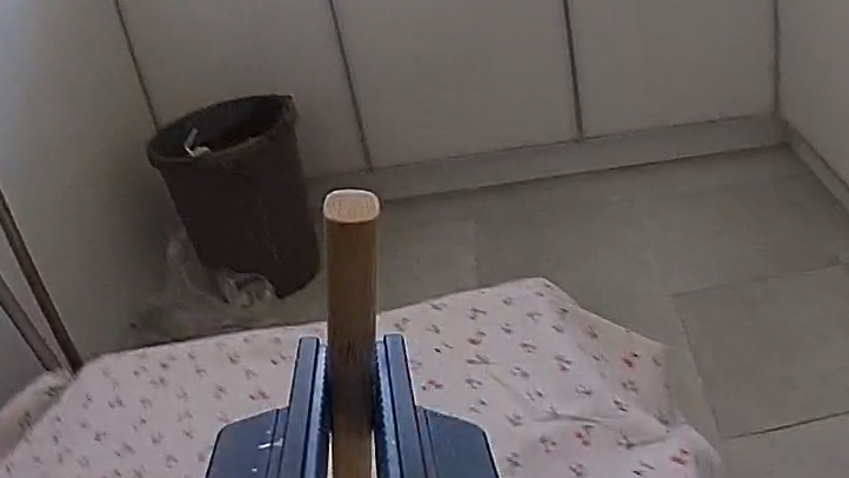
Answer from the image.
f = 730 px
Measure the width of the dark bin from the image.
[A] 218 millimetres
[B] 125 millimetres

A

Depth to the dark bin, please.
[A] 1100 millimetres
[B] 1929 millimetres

A

